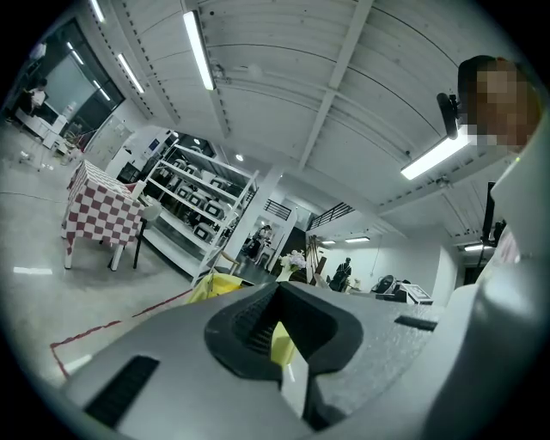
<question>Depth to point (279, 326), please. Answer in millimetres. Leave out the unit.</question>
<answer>512</answer>
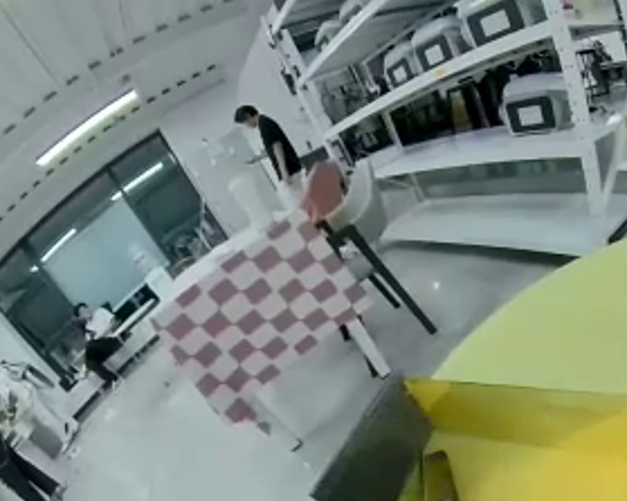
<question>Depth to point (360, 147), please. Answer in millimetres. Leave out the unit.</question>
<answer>6593</answer>
